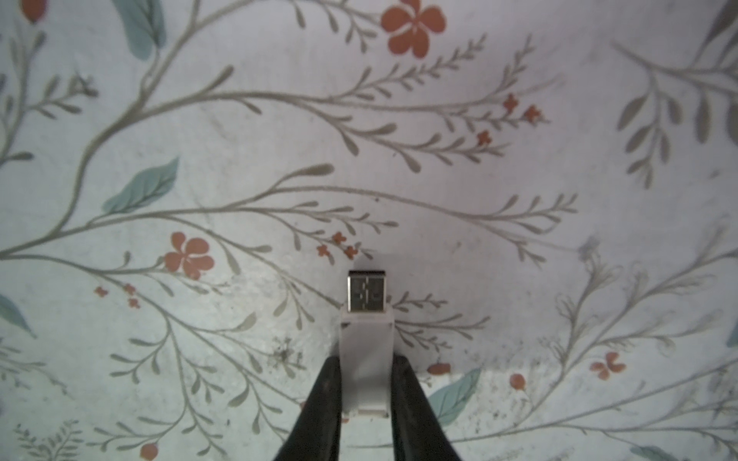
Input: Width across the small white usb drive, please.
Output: 18 millimeters
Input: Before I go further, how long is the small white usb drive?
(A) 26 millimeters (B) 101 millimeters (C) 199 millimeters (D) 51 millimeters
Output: D
